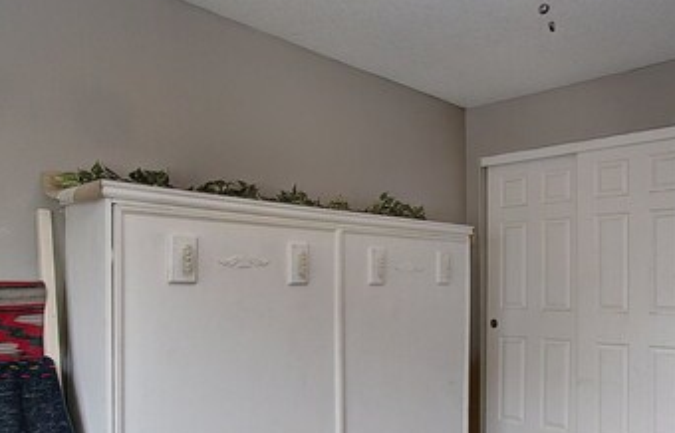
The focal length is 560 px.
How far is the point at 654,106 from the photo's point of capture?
296 cm

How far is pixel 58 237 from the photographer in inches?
91.0

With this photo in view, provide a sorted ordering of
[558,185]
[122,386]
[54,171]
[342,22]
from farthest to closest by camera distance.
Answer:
[558,185] → [342,22] → [54,171] → [122,386]

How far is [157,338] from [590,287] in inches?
94.5

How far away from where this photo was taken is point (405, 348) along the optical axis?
2.85m

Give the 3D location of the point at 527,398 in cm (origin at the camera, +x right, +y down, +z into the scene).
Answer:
(125, 120, 341)

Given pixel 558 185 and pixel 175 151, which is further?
pixel 558 185

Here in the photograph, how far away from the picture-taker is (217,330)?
87.5 inches

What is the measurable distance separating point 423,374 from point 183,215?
151 cm

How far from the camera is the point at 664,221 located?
9.35 feet

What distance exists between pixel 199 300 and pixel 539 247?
224cm

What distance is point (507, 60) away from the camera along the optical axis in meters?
3.14

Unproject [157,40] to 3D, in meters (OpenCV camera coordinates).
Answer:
(-0.73, -0.73, 2.68)

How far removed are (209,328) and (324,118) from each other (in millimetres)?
1464

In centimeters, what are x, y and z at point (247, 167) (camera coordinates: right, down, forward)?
(-41, -22, 289)

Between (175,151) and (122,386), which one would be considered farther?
(175,151)

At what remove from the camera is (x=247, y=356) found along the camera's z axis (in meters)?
2.29

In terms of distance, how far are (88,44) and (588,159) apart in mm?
2594

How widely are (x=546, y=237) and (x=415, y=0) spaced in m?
1.72

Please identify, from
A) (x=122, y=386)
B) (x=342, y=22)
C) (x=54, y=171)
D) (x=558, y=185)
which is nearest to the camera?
(x=122, y=386)

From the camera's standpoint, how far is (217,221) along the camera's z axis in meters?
2.26

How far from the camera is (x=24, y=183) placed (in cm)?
230
